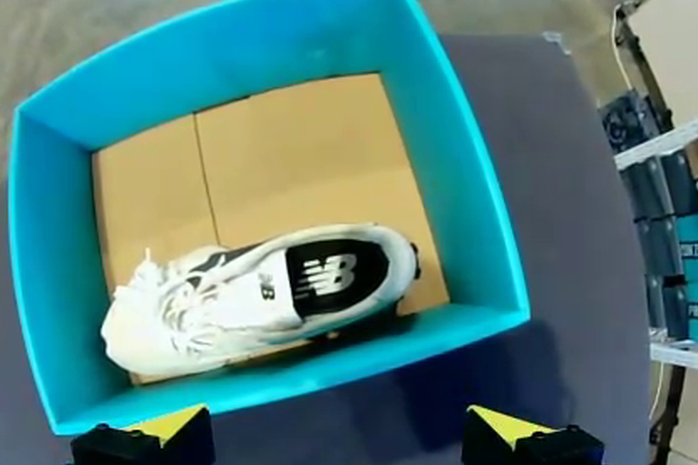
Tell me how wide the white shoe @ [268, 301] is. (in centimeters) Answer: About 8 centimeters.
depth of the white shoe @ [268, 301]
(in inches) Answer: About 9 inches.
